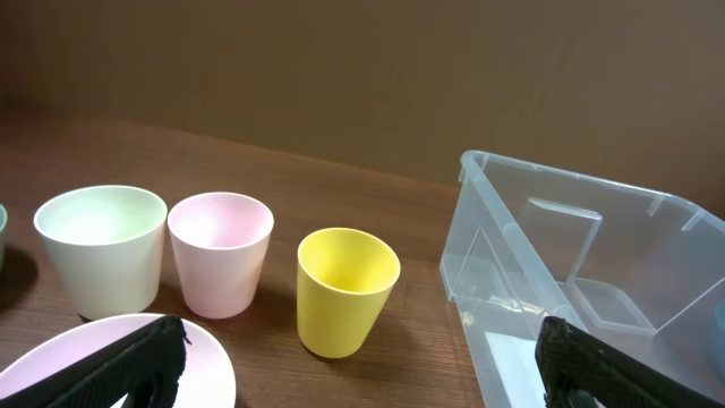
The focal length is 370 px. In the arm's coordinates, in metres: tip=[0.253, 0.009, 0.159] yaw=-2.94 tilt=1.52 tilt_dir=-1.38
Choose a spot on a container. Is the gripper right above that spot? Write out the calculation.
Container: pixel (565, 255)
Where the gripper would land: below the picture
Offset right in the picture ~ 0.277 m
Offset up in the picture ~ 0.284 m
Picture right, in the arm's axes = (cos(yaw), sin(yaw)) = (cos(-2.94), sin(-2.94)) = (-0.980, -0.200)
Picture up, in the arm's axes = (-sin(yaw), cos(yaw)) = (0.200, -0.980)
Move = offset right * picture right + offset up * picture up = 0.277 * (-0.980, -0.200) + 0.284 * (0.200, -0.980) = (-0.215, -0.334) m
New position = tip + move = (0.253, 0.009) + (-0.215, -0.334) = (0.038, -0.325) m
Length of the move = sqrt((-0.215)**2 + (-0.334)**2) = 0.397 m
Lined up (within 0.02 m)? 0.397 >= 0.02, so no
